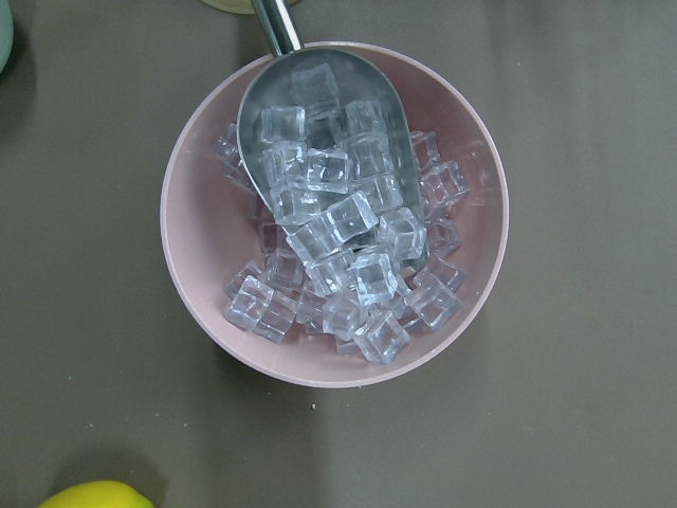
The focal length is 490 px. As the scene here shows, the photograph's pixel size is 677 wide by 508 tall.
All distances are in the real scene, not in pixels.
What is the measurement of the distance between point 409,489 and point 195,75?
35.9cm

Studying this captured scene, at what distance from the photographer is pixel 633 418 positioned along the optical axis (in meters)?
0.356

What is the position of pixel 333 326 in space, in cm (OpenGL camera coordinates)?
(-0.4, -4.6, -30.1)

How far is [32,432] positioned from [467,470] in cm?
33.2

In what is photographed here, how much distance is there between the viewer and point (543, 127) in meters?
0.375

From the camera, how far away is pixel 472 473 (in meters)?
0.359

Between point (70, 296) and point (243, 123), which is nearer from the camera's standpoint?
point (243, 123)

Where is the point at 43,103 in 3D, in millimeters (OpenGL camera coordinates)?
(-240, 121, -395)

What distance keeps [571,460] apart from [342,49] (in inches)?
12.79

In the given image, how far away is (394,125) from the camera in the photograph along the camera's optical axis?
281 mm

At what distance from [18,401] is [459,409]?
0.339 m

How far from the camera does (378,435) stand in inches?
14.32

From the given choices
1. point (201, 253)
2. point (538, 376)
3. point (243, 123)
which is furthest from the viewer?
point (538, 376)

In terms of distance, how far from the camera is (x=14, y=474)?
0.374 metres

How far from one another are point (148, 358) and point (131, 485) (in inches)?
3.77

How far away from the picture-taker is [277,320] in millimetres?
311

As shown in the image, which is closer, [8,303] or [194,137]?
[194,137]

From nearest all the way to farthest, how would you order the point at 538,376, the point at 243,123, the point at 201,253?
the point at 243,123 → the point at 201,253 → the point at 538,376

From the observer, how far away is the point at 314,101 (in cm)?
29.2

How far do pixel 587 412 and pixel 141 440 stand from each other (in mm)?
334

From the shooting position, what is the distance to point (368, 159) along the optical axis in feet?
0.951

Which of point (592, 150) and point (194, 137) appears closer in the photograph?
point (194, 137)

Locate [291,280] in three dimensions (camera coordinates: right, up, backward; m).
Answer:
(-0.031, -0.018, -0.315)
